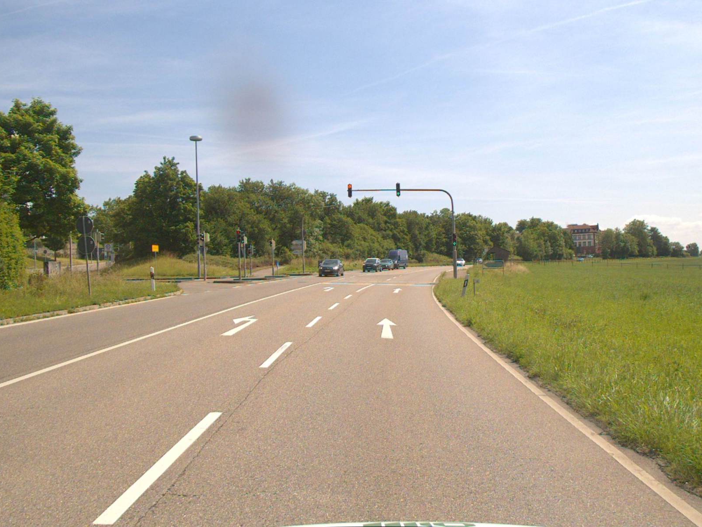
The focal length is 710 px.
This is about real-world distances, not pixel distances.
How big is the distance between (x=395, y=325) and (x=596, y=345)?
7215mm

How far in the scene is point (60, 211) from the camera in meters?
38.2

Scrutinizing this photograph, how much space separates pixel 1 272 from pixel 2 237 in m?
1.53

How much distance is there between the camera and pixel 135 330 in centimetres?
1572

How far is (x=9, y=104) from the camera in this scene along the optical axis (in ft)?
127

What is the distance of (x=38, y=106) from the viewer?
130 feet

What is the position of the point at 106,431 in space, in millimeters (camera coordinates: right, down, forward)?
(-2174, 1423, 6423)

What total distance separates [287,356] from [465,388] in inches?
137

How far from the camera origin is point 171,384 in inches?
348

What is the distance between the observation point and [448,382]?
9151mm

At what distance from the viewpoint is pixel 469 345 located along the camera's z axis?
13.2 metres

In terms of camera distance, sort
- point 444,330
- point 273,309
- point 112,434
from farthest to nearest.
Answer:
1. point 273,309
2. point 444,330
3. point 112,434

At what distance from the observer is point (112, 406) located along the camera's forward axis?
24.8ft

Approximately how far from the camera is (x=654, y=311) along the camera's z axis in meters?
17.6

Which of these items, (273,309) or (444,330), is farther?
(273,309)

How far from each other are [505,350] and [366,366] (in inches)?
118

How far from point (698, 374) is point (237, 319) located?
40.4 feet

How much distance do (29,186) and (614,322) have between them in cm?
3036

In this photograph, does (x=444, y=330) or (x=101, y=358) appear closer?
(x=101, y=358)

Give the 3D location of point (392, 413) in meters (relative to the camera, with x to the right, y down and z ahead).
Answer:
(0.43, 1.46, 7.20)

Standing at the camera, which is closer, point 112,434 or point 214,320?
point 112,434

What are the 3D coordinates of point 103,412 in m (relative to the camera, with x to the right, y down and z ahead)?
(-2.47, 1.42, 7.20)

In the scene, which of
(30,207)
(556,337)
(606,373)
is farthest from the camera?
(30,207)
